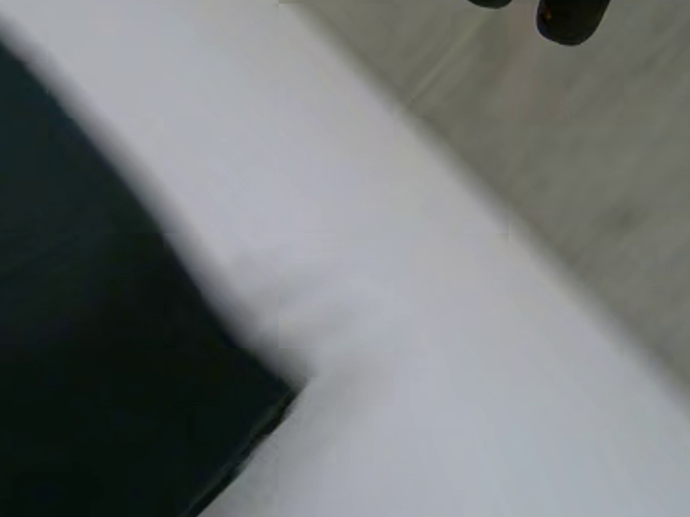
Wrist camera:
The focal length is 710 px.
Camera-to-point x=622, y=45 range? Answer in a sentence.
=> Its depth is about 575 mm.
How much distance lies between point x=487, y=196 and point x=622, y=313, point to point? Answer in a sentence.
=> It's about 147 mm.
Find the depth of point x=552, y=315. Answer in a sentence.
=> It's roughly 580 mm from the lens.
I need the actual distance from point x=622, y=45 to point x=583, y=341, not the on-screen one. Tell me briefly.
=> Roughly 237 mm.
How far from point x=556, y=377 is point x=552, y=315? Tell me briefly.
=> roughly 68 mm
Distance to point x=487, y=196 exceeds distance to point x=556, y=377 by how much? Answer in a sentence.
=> My estimate is 126 mm.
